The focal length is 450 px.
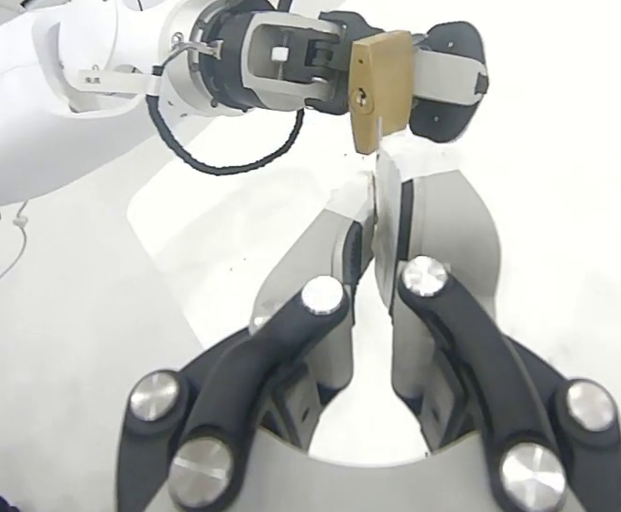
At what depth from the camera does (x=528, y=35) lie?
0.449 m

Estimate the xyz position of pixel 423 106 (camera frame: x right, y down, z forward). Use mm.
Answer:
(56, -71, 203)

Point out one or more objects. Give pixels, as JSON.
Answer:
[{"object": "brass lock", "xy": [379, 90]}]

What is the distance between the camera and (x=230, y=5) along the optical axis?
242 millimetres

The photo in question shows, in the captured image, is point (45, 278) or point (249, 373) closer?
point (249, 373)

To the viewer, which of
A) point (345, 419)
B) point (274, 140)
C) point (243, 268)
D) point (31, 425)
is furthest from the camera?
point (31, 425)

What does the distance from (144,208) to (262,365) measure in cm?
54.0

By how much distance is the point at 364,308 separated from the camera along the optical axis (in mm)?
420

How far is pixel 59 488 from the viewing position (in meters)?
1.295

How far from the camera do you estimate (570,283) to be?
1.161 ft

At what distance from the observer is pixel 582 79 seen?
16.01 inches

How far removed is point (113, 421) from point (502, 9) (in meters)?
1.339

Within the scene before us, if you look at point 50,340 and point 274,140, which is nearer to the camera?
point 274,140

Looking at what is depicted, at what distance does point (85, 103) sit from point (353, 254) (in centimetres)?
26.0

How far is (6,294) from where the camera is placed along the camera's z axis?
1.696 m

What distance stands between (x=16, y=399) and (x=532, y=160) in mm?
1619

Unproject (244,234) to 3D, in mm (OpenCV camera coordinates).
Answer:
(-67, -25, 504)

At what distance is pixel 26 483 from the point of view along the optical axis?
1344mm
